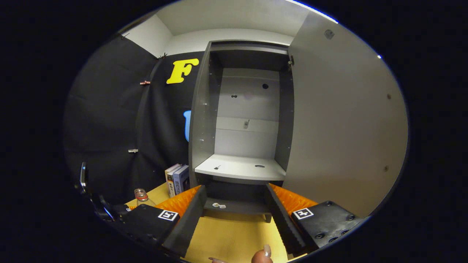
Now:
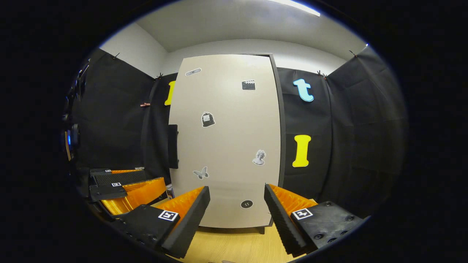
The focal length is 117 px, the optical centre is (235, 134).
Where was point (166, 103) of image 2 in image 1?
[168, 81]
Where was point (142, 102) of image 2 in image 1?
[142, 80]
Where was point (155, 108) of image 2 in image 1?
[155, 87]
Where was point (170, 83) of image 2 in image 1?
[175, 62]
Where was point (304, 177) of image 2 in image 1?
hidden
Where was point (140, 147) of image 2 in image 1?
[136, 128]
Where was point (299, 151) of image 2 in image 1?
hidden
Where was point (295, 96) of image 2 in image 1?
hidden
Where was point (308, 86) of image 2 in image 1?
hidden
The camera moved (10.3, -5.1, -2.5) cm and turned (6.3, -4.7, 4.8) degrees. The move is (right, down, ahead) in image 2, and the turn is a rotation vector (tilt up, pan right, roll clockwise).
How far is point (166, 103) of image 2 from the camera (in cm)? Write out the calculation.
Match in image 1: (168, 81)
Lens distortion: too large to triangulate
Depth ≈ 98.5 cm
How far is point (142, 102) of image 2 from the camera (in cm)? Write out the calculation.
Match in image 1: (142, 80)
Lens distortion: too large to triangulate
Depth ≈ 93.3 cm
